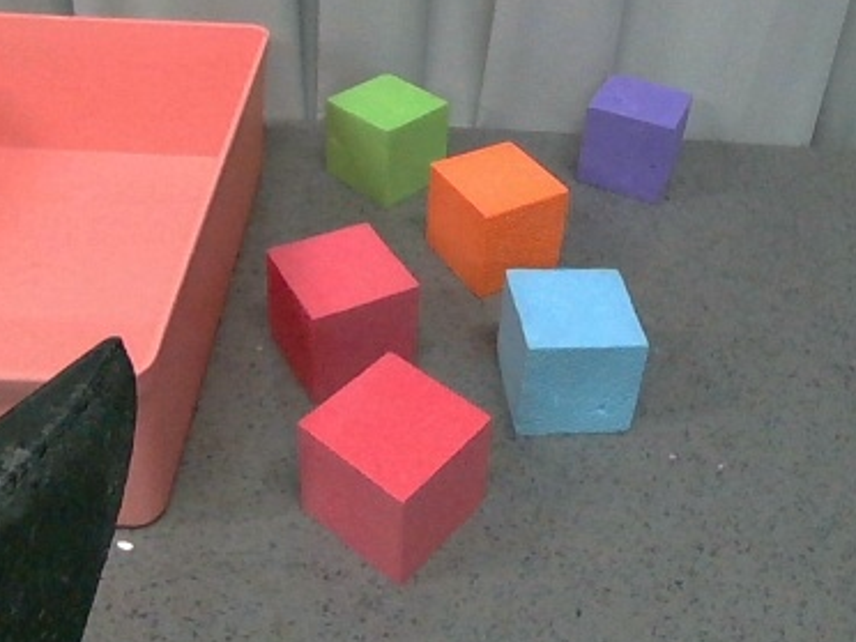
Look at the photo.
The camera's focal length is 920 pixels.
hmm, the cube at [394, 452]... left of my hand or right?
Left
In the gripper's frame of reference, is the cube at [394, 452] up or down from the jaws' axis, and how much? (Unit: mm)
207 millimeters down
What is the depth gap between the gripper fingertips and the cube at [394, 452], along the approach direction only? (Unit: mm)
Approximately 196 millimeters
